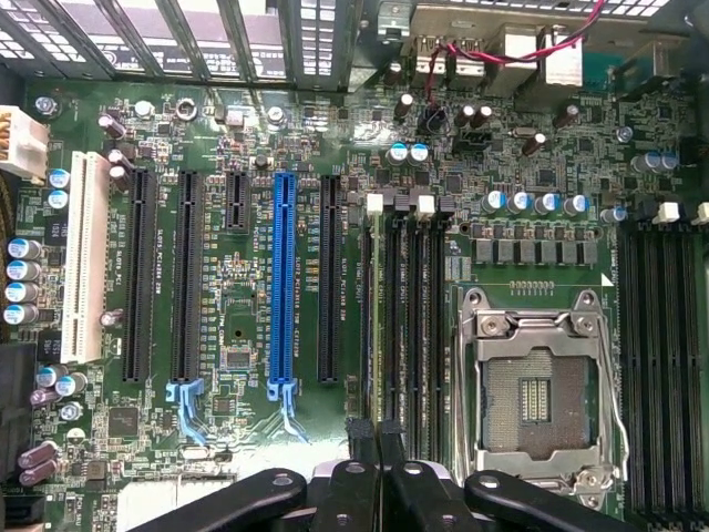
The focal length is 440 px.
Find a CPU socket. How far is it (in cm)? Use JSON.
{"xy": [534, 390], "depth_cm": 20.0}
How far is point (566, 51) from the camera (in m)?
0.184
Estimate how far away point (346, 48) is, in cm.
17.1
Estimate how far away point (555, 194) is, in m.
0.210
